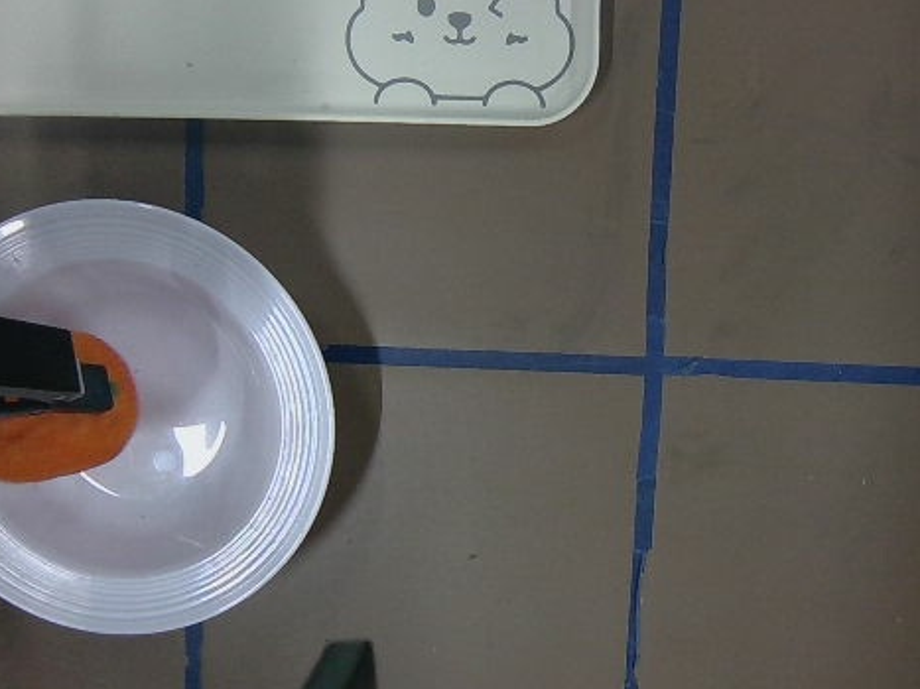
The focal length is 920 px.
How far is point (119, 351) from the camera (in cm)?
48.0
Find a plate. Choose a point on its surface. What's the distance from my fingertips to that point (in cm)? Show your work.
Where the fingertips would meet: at (648, 656), depth ≈ 16.0 cm
Plate: at (150, 542), depth ≈ 48.6 cm
Ahead = object depth - fingertip depth = 48.6 - 16.0 = 32.6 cm
Right of the fingertips ≈ -24.0 cm
Down from the fingertips ≈ 5.7 cm
Total distance = √(ahead² + right² + down²) = √(32.6² + (-24.0)² + 5.7²) = 40.9 cm
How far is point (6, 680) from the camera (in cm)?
51.0
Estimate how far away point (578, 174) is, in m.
0.48
